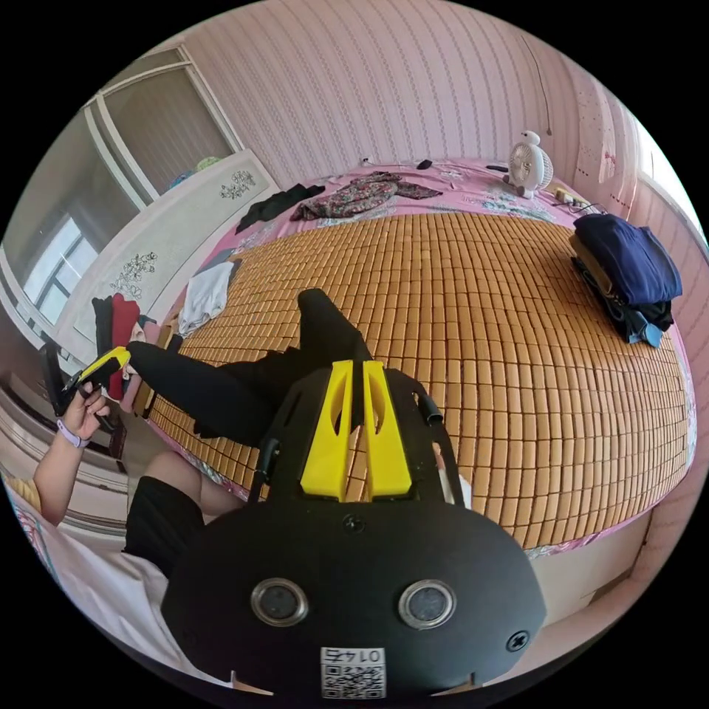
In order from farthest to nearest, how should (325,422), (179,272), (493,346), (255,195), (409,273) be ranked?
(255,195) → (179,272) → (409,273) → (493,346) → (325,422)

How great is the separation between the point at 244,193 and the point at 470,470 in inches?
68.30

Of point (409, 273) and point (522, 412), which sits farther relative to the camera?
point (409, 273)

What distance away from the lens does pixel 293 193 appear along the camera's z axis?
94.7 cm

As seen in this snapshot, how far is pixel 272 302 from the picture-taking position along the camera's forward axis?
1.507ft

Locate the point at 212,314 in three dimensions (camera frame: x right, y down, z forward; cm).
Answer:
(-43.1, -13.5, 51.9)

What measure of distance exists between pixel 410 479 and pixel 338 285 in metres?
0.415

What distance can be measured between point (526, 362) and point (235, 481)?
48.0cm

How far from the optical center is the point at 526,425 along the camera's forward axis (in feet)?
0.629

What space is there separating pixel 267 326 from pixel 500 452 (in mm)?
466

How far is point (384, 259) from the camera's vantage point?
16.54 inches

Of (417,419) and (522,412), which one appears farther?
(522,412)

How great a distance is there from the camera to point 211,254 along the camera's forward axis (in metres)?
0.882

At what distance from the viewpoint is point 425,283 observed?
0.352m

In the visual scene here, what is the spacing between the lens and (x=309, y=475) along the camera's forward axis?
0.060 meters

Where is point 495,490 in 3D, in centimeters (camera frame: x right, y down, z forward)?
(15.6, 14.6, 17.2)

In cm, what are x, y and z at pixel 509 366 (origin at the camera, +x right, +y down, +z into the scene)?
(20.5, 0.9, 23.3)

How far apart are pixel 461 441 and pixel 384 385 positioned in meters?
0.181

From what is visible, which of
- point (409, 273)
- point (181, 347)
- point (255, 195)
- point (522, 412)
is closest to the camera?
point (522, 412)

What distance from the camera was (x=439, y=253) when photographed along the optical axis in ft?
1.259

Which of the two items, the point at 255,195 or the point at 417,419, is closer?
the point at 417,419

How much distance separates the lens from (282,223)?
2.551ft

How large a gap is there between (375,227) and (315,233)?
0.213 metres
